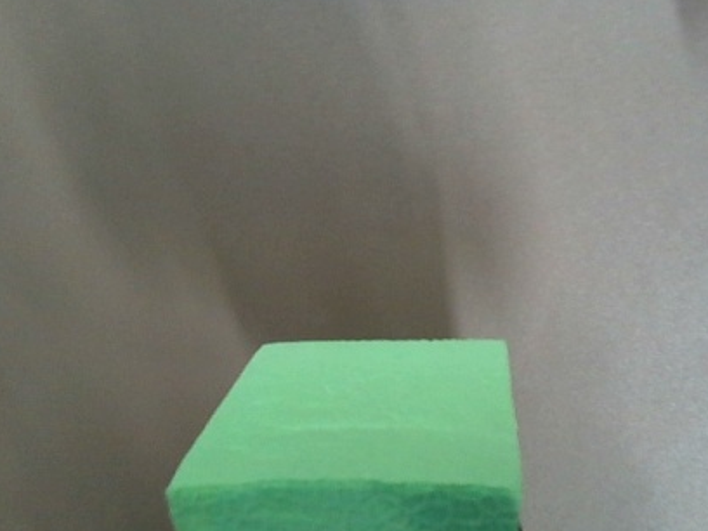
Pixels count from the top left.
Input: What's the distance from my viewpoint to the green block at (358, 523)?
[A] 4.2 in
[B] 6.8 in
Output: [A] 4.2 in
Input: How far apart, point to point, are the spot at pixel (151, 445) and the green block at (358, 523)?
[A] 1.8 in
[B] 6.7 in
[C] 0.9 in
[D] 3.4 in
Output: [B] 6.7 in
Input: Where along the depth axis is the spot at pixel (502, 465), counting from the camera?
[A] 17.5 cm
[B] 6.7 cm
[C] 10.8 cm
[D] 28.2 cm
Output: [C] 10.8 cm
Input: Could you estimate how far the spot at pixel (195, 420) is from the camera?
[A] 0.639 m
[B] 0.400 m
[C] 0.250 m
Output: [C] 0.250 m
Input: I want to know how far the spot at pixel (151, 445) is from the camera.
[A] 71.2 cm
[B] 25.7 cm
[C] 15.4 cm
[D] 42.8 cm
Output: [B] 25.7 cm
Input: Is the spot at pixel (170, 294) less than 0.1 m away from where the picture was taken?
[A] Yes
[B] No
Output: [B] No
